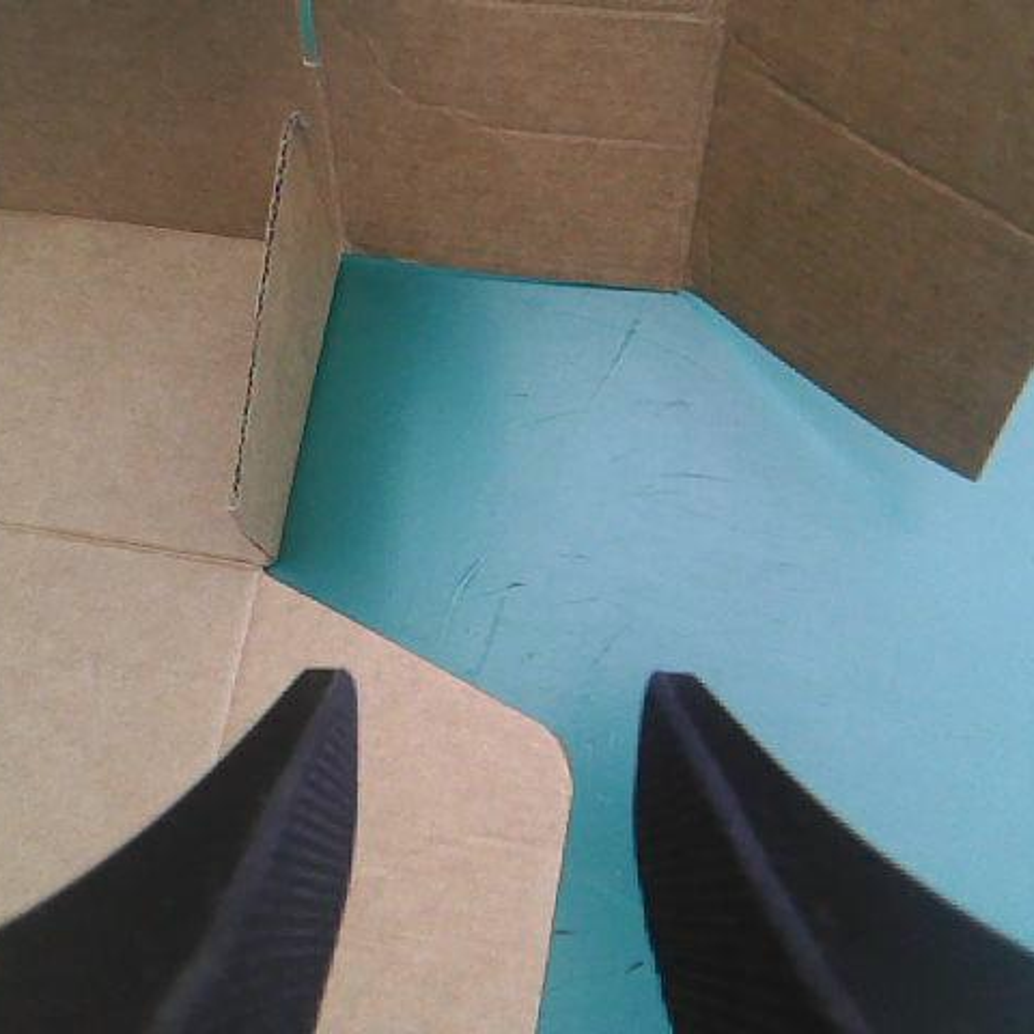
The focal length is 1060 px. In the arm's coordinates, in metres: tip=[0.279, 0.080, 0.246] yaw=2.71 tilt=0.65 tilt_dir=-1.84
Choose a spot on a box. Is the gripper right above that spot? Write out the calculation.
Box: pixel (59, 649)
Where the gripper would land: (562, 758)
Error right in the picture ≈ -0.144 m
Error up in the picture ≈ 0.027 m
Picture right, in the arm's axes = (cos(yaw), sin(yaw)) = (cos(2.71), sin(2.71)) = (-0.908, 0.418)
Picture up, in the arm's axes = (-sin(yaw), cos(yaw)) = (-0.418, -0.908)
Move = error right × picture right + error up × picture up = -0.144 × (-0.908, 0.418) + 0.027 × (-0.418, -0.908) = (0.119, -0.085) m
New position = tip + move = (0.279, 0.080) + (0.119, -0.085) = (0.398, -0.005) m
Length of the move = √(0.119² + (-0.085)²) = 0.146 m
Lined up (within 0.02 m)? 0.146 ≥ 0.02, so no
